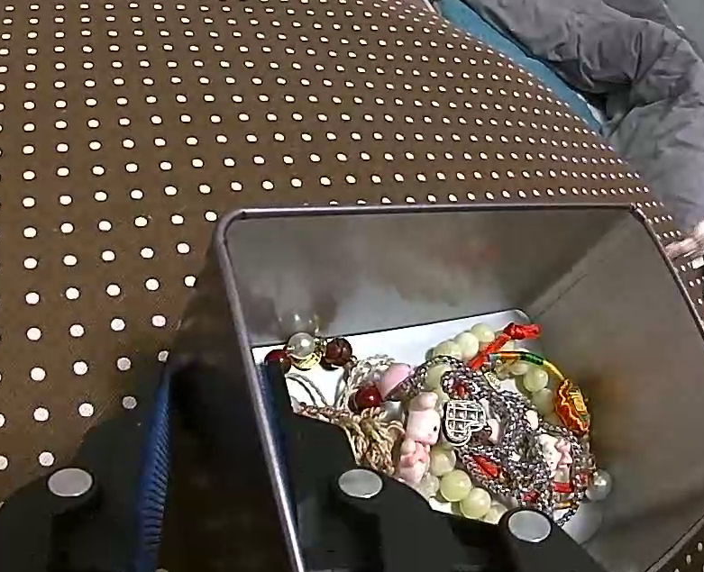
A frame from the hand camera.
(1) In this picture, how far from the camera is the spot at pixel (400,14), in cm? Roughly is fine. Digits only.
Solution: 31
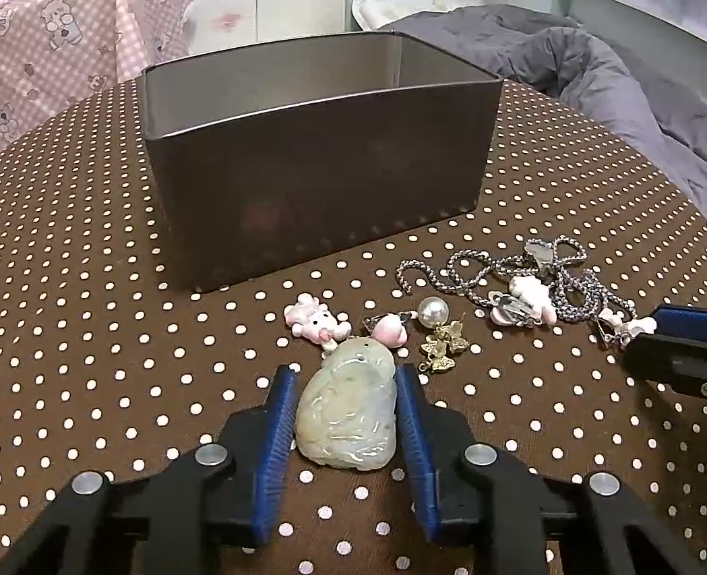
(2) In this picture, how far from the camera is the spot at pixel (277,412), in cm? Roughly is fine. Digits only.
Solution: 10
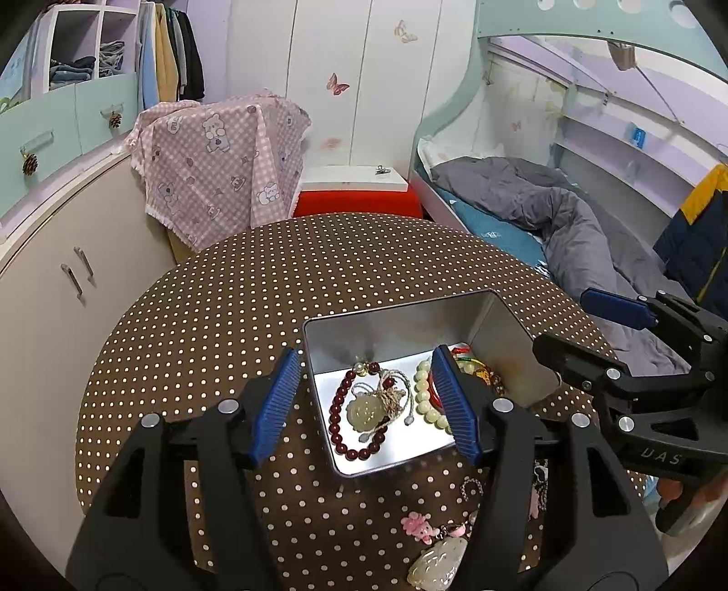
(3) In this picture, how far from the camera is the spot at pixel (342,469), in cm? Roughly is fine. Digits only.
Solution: 15
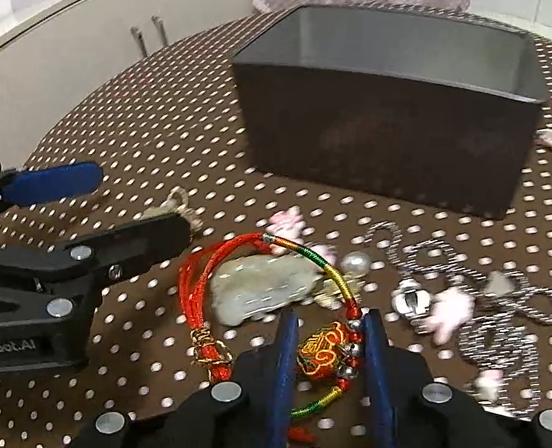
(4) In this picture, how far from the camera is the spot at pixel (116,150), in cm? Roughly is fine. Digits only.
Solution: 25
